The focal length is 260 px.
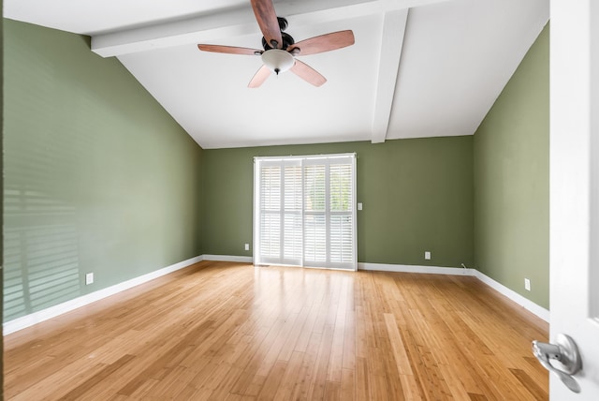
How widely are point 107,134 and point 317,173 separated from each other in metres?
3.24

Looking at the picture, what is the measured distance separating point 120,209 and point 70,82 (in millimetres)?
1568

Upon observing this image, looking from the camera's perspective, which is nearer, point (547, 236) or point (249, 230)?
point (547, 236)

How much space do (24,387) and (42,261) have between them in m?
1.36

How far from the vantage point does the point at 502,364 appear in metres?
1.93

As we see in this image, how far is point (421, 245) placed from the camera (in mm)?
4488

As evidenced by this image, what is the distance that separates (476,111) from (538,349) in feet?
13.9

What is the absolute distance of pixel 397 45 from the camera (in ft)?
8.98

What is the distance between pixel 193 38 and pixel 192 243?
11.7ft

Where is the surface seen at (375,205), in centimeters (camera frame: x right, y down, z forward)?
(136, 9, 467)

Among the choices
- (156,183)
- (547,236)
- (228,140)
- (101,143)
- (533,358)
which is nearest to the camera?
(533,358)

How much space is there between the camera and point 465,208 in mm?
4355

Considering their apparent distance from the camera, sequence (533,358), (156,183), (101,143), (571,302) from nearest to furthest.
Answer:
(571,302) → (533,358) → (101,143) → (156,183)

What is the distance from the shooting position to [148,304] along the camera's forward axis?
3055 mm

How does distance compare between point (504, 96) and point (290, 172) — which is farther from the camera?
point (290, 172)

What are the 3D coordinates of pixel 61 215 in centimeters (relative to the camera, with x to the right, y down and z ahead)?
(-256, 16, 283)

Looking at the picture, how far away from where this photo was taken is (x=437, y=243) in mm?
4434

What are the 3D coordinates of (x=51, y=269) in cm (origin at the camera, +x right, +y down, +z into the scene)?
(-258, 71, 272)

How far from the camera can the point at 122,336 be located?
234 centimetres

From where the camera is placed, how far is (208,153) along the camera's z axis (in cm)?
545

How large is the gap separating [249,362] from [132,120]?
11.7 feet

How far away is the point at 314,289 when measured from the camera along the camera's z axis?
365cm

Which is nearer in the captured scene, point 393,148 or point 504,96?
point 504,96
